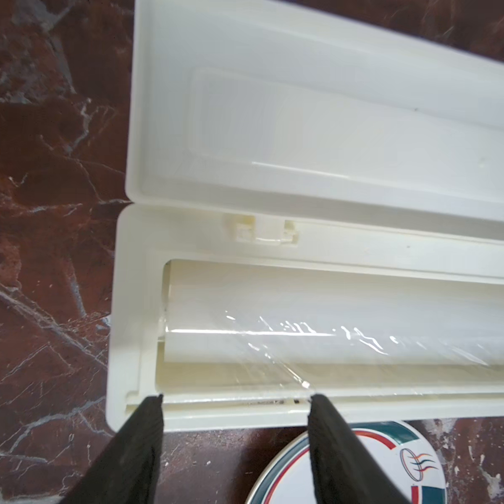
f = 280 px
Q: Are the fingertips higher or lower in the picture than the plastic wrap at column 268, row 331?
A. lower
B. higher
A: A
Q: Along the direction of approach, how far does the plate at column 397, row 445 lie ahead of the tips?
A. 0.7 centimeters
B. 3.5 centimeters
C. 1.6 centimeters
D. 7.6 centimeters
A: D
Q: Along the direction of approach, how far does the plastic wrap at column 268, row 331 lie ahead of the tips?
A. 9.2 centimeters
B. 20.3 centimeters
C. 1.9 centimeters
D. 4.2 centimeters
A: D
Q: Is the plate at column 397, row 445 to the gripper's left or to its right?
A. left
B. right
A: B
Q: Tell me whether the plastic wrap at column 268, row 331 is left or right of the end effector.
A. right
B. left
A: A
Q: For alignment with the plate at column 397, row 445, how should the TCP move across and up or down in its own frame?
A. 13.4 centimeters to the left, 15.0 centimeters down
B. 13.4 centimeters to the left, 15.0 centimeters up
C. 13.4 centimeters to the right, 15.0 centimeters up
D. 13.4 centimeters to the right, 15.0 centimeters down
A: D
